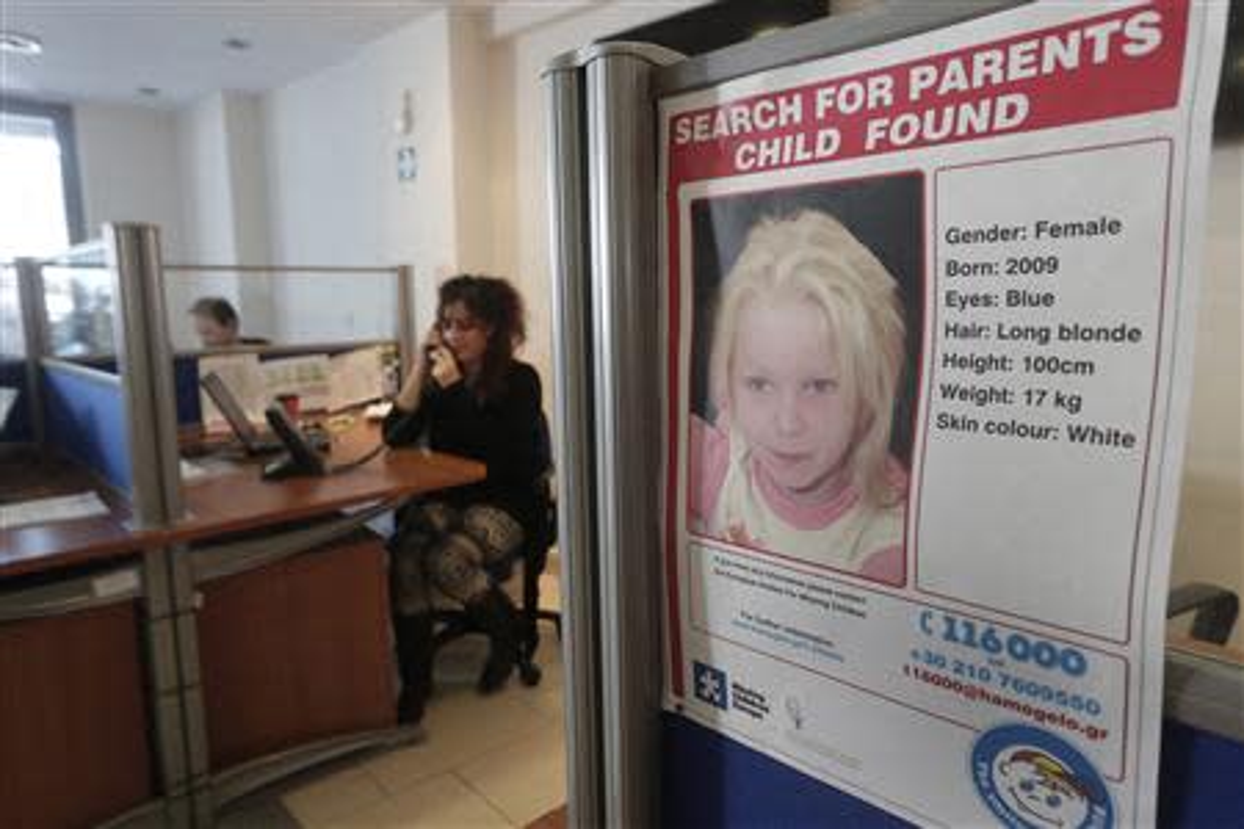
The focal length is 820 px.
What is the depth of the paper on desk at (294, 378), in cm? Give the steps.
Edge pixels: (261, 367), (329, 367)
True span ≈ 23.6 cm
Apparent span = 329 − 261 = 68 px
Depth = focal length × true span ÷ apparent span = 820 × 23.6 ÷ 68 = 284.6 cm
